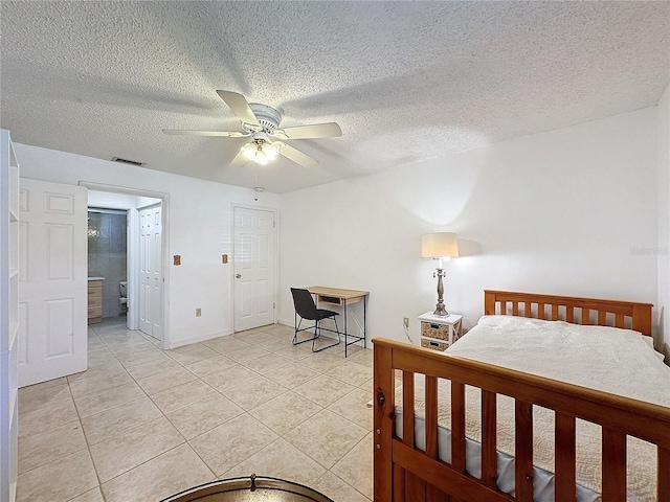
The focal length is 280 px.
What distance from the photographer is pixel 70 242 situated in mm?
2842

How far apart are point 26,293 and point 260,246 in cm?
265

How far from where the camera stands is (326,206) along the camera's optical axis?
165 inches

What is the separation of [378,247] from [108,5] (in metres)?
3.02

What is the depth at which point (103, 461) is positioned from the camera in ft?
5.50

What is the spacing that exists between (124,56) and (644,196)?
3.47 m

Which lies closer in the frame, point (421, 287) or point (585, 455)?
point (585, 455)

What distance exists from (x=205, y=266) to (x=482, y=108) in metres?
3.70

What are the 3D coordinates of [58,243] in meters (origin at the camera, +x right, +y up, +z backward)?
(-2.72, 0.08, -2.77)

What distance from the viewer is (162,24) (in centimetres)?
128

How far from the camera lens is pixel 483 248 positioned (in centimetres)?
277

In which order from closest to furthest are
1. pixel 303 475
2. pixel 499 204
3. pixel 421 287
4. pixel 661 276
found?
pixel 303 475
pixel 661 276
pixel 499 204
pixel 421 287

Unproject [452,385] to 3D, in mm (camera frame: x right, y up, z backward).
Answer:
(450, -515, -1078)

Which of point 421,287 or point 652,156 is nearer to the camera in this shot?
point 652,156

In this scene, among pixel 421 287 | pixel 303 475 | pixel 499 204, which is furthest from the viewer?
pixel 421 287

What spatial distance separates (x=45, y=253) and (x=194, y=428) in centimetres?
226

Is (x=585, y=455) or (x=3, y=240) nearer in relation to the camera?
(x=585, y=455)

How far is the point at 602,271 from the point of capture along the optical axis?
2205 mm

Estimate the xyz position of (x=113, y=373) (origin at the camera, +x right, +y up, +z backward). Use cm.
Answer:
(-224, -125, -285)

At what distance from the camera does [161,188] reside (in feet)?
11.6

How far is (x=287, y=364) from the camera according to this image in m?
3.09

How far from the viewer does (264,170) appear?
11.6 feet

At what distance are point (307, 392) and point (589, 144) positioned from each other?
310cm
